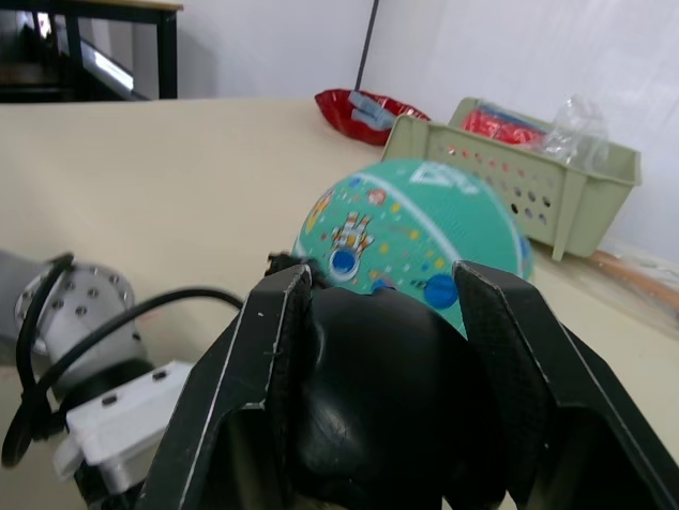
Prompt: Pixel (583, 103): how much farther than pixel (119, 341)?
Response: In this image, pixel (583, 103) is behind pixel (119, 341) by roughly 32.0 centimeters.

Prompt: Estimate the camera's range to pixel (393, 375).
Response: The z-distance from the camera to pixel (393, 375) is 7.0 centimeters.

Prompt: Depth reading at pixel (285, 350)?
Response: From the lens, pixel (285, 350) is about 6.8 centimeters away.

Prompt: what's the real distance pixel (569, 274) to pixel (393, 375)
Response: Pixel (569, 274) and pixel (393, 375) sit about 49.5 centimeters from each other.

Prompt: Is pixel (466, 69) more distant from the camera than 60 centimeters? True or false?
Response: true

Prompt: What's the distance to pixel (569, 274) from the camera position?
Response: Pixel (569, 274) appears at a camera distance of 48.9 centimeters.

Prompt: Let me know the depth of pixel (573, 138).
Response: The z-distance from the camera to pixel (573, 138) is 54.2 centimeters.

